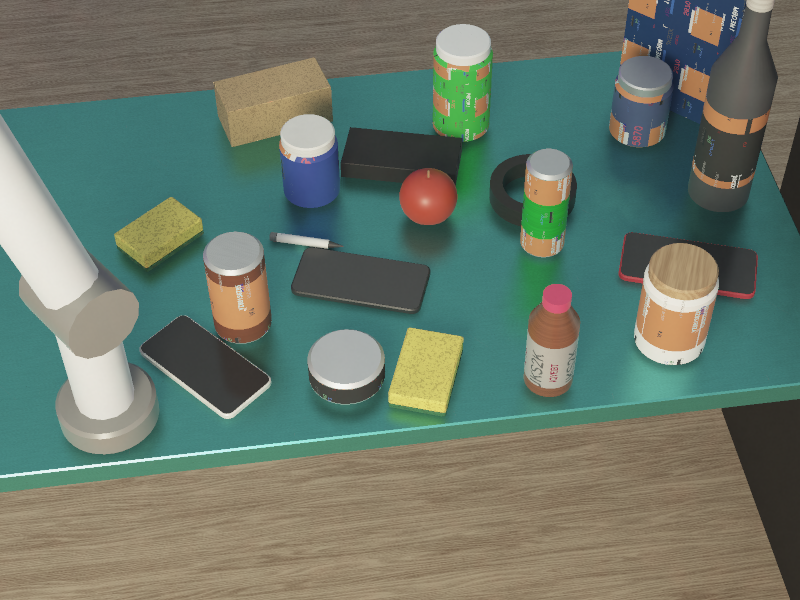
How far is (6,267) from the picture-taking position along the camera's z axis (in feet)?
5.507

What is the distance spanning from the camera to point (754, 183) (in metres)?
1.763

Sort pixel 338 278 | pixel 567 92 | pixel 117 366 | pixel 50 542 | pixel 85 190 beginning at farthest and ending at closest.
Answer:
pixel 50 542
pixel 567 92
pixel 85 190
pixel 338 278
pixel 117 366

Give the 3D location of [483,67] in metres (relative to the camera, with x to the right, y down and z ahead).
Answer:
(0.103, -0.287, 1.732)

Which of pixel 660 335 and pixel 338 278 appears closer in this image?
pixel 660 335

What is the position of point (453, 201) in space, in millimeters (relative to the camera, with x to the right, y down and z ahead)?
(64, -119, 1690)

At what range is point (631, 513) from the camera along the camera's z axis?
248.7 centimetres

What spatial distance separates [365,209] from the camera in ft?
5.704

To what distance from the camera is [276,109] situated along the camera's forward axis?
1798mm

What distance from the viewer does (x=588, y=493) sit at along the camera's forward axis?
2516mm

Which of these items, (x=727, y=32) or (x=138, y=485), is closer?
(x=727, y=32)

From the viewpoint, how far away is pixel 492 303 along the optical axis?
64.32 inches

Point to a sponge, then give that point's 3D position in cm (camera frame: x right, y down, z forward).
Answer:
(159,234), at (-28.7, -7.8, 167.6)

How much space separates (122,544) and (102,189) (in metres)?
0.898

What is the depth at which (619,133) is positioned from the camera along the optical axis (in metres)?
1.800

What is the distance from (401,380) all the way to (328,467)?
106.1 cm

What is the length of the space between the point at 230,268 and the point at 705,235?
0.588 metres

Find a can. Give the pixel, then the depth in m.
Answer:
(346, 366), 1.528 m

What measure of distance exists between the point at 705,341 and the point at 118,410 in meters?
0.649
